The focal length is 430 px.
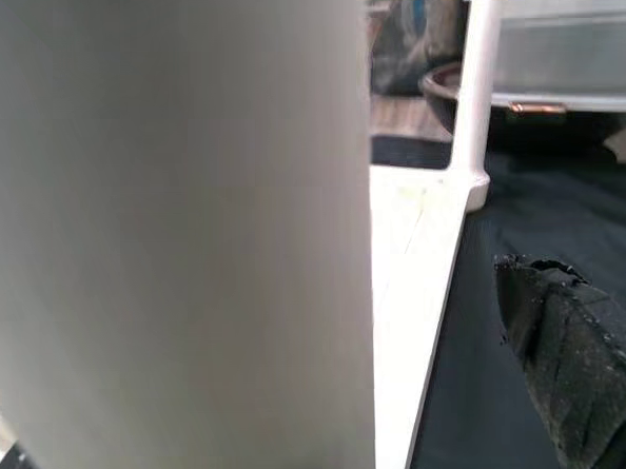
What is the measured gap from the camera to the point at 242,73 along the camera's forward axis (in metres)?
0.036

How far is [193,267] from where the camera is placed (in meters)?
0.040

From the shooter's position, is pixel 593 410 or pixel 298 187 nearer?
pixel 298 187

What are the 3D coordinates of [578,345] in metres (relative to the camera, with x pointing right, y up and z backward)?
(0.044, -0.018, -0.070)

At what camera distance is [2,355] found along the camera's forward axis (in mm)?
47

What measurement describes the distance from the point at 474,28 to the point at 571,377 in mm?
380

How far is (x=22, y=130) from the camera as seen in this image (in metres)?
0.034

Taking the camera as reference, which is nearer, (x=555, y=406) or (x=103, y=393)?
(x=103, y=393)

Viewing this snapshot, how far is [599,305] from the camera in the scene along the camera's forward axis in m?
0.072

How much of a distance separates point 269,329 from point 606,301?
0.062 m

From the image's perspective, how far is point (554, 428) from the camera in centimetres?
7.6

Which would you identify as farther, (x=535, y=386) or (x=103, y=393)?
(x=535, y=386)

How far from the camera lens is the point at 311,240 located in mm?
46

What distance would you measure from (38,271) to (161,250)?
12mm

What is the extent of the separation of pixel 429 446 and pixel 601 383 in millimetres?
213

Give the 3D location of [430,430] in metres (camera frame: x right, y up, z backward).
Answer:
(0.071, -0.119, -0.257)

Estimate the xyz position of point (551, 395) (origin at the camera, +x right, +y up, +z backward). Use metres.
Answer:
(0.043, -0.029, -0.076)

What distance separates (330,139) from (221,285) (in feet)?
0.060

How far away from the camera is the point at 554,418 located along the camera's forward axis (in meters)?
0.076

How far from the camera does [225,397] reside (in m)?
0.053
